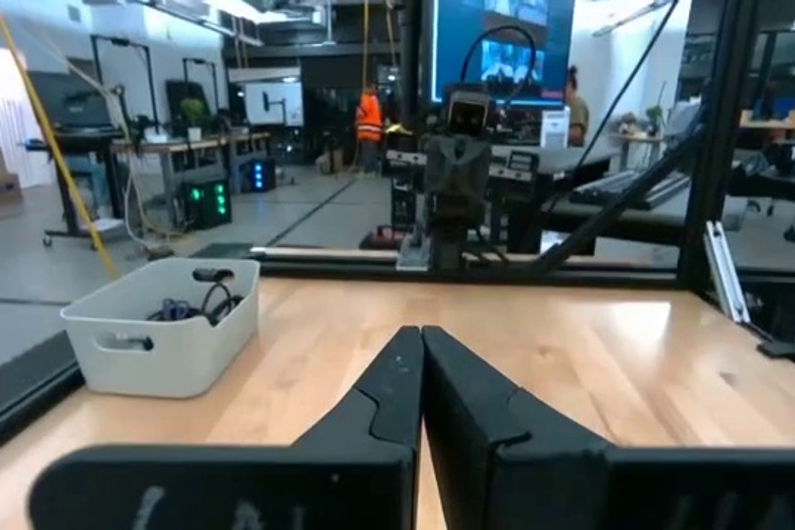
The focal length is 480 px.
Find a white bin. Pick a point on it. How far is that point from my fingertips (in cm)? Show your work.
Where the fingertips would meet: pixel (419, 353), depth ≈ 11.0 cm
White bin: pixel (175, 370), depth ≈ 43.2 cm
Ahead = object depth - fingertip depth = 43.2 - 11.0 = 32.2 cm
Right of the fingertips ≈ -19.1 cm
Down from the fingertips ≈ 7.2 cm
Straight-line distance = √(ahead² + right² + down²) = √(32.2² + (-19.1)² + 7.2²) = 38.1 cm
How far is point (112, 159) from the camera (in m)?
4.30
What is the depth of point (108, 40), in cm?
431.2
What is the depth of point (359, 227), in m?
4.62
